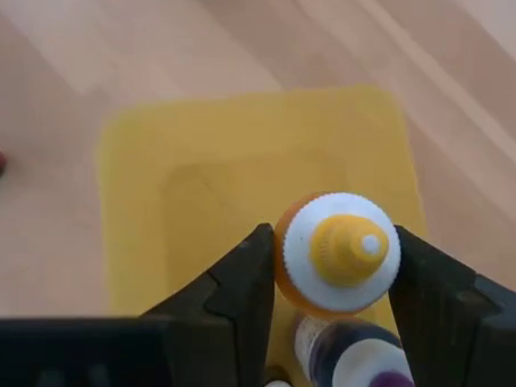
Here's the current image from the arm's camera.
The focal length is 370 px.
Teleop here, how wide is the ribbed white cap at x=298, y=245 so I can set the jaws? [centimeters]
2.7
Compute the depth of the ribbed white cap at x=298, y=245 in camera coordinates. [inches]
3.4
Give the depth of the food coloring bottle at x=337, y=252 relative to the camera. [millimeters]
80
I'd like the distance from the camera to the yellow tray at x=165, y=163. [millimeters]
204
